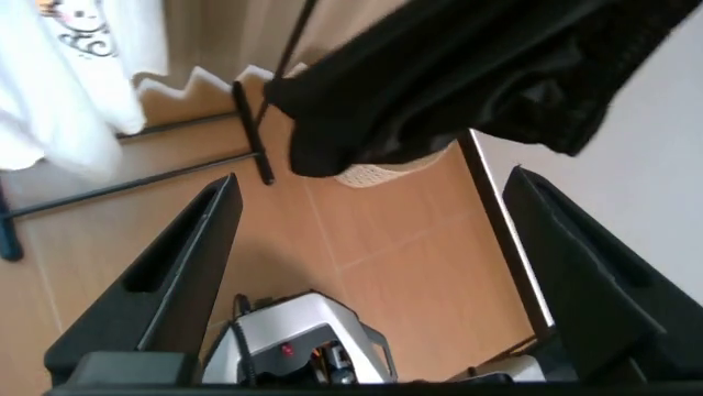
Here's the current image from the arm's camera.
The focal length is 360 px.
camera to the spot at pixel x=290, y=216 distance pls
No need to be exact.
133 cm

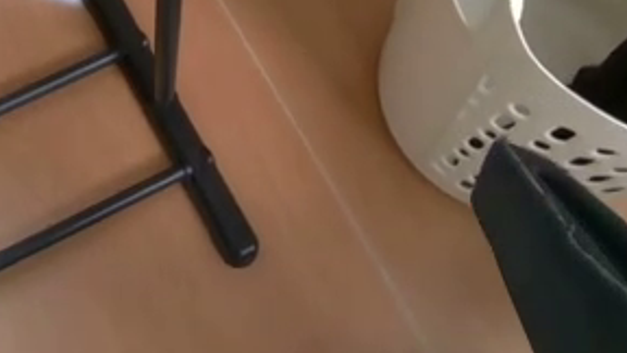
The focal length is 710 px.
camera to the spot at pixel x=62, y=53 distance pls
No need to be exact.
83 cm

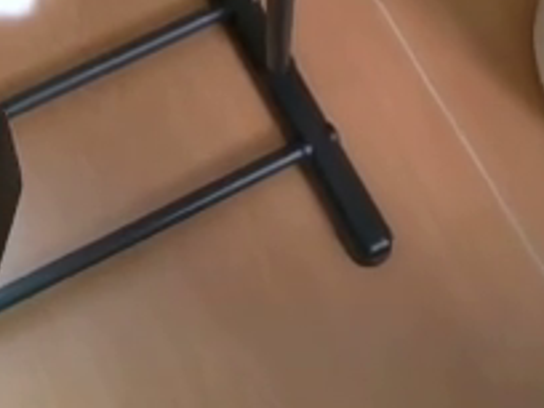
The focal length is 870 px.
camera to the spot at pixel x=230, y=148 distance pls
No need to be exact.
83 cm

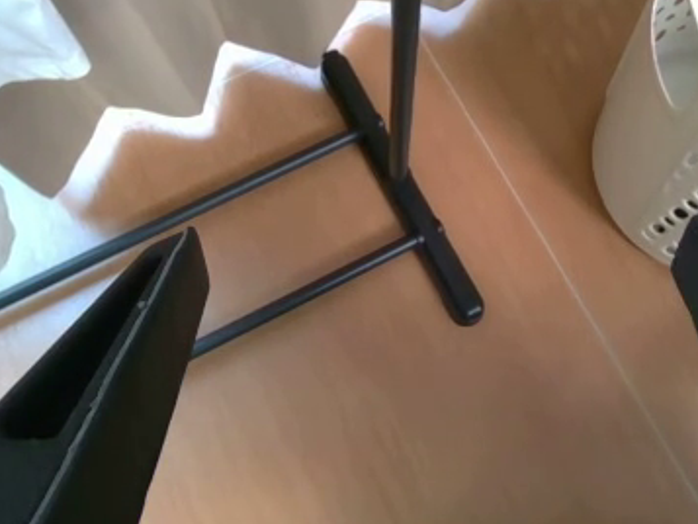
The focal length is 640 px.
camera to the spot at pixel x=687, y=112 distance pls
No need to be exact.
50 cm

